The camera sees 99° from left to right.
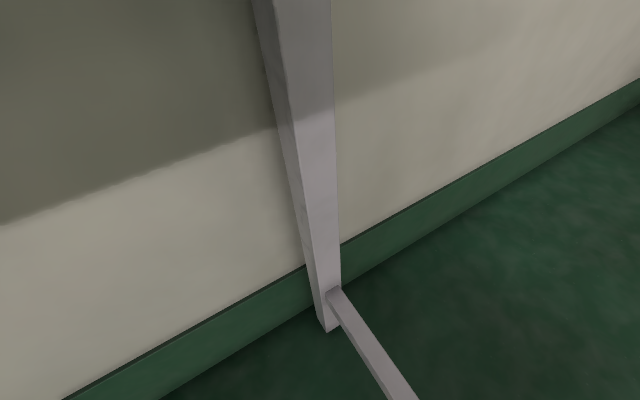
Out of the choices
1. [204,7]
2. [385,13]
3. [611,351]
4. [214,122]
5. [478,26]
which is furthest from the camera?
[611,351]

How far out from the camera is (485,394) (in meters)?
0.427

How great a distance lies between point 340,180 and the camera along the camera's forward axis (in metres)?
0.369

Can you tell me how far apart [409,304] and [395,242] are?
0.395 feet

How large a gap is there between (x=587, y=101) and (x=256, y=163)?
0.855 meters

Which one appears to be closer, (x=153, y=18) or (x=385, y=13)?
(x=153, y=18)

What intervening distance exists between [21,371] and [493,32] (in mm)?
658

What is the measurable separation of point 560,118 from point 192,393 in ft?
3.134

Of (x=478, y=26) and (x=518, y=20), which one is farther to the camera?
(x=518, y=20)

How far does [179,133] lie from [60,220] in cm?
11.4

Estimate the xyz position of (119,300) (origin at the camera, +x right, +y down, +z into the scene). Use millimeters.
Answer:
(-215, 108, 297)

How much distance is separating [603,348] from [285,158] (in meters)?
0.610

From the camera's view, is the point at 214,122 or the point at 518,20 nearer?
the point at 214,122

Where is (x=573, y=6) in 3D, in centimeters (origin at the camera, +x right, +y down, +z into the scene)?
(37.2, -28.4, 40.7)

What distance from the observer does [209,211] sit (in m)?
0.288

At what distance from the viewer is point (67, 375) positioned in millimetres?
324

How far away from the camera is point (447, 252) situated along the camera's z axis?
602 millimetres

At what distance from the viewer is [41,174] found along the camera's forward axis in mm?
193

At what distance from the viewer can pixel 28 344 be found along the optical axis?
27.1 centimetres

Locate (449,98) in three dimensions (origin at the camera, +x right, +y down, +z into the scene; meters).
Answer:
(0.180, -0.141, 0.385)

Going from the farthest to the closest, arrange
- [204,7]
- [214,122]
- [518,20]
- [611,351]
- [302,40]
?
1. [611,351]
2. [518,20]
3. [214,122]
4. [204,7]
5. [302,40]

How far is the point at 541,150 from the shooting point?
2.304 ft

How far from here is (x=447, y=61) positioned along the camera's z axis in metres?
0.338
